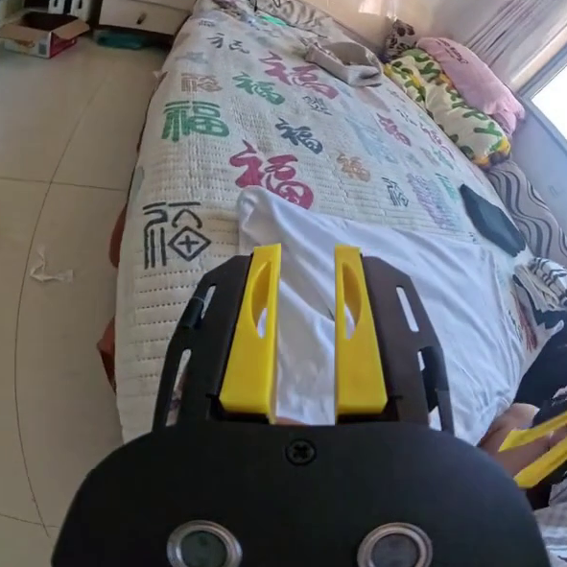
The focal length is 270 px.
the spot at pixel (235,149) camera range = 32.7cm
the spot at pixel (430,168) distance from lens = 66.2cm
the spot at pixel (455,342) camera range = 34.8cm
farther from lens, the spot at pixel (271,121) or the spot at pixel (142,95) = the spot at pixel (142,95)
